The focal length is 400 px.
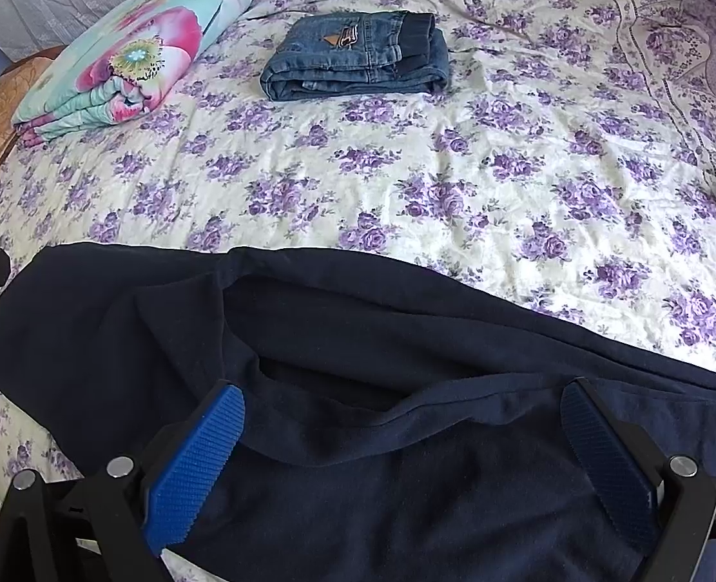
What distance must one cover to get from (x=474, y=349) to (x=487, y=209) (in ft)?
0.505

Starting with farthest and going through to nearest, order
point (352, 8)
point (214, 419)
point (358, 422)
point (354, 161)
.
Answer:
point (352, 8) > point (354, 161) > point (358, 422) > point (214, 419)

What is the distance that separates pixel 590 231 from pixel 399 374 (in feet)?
0.723

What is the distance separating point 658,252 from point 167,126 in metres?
0.618

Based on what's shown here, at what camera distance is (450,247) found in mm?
332

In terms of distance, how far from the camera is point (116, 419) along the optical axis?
25.9cm

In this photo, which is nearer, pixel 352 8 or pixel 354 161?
pixel 354 161

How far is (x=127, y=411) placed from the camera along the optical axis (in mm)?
261

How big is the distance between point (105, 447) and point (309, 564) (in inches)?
7.04

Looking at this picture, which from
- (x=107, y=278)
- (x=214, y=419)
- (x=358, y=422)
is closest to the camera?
(x=214, y=419)

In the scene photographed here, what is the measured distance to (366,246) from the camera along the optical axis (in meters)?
0.330

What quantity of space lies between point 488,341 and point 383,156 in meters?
0.232

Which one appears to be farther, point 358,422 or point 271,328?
point 271,328

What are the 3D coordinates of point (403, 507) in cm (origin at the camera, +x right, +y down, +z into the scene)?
(2.5, 13.3, 21.7)

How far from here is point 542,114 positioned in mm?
405

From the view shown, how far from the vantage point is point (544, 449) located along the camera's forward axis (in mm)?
204

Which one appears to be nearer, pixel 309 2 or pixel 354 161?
pixel 354 161

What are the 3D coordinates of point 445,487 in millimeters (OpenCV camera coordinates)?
(50, 119, 214)

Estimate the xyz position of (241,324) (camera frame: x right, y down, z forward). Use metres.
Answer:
(-0.085, 0.025, 0.281)

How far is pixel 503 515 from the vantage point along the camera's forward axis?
0.195 metres

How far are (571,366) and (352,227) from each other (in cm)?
21.1

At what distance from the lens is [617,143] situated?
1.205 feet

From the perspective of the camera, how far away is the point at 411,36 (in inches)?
17.15
